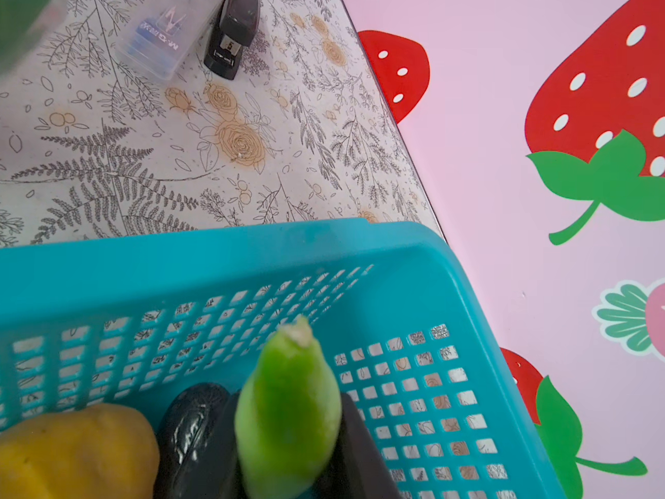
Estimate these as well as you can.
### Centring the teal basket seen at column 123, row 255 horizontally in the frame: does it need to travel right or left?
right

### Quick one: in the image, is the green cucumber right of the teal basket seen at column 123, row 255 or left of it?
right

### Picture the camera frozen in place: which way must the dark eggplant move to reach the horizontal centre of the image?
right

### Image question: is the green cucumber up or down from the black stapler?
down

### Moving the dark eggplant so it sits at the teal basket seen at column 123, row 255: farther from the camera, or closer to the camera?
closer

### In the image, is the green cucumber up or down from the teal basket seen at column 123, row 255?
down

